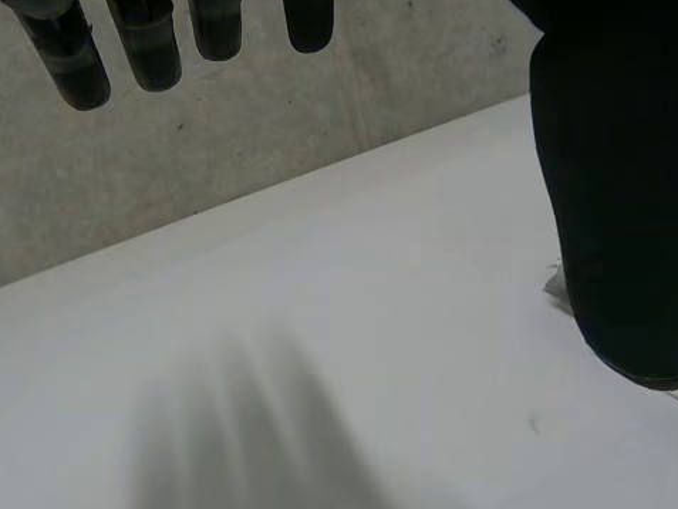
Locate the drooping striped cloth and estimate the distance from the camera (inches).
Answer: not found
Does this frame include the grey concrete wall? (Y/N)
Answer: Y
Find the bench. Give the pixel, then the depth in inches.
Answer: (300, 347), 12.4 inches
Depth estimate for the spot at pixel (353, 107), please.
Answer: roughly 27.2 inches
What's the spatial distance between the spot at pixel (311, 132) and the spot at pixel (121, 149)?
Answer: roughly 8.7 inches
